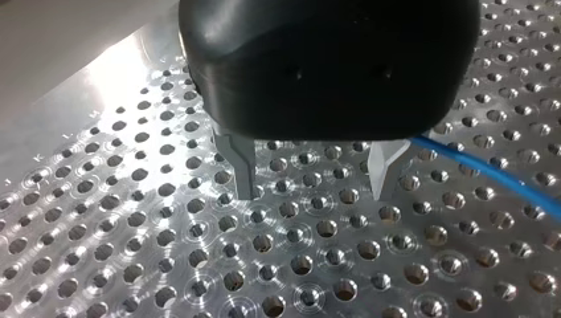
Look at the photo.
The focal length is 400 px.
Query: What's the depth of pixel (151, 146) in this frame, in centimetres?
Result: About 22.4 cm.
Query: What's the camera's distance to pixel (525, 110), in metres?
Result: About 0.207 m.
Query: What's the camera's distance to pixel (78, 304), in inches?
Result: About 6.6 in.
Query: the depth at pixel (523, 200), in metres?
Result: About 0.173 m.
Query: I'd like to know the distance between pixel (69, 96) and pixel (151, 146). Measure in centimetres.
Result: About 8.5 cm.
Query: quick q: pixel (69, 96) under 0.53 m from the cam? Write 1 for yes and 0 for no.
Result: 1
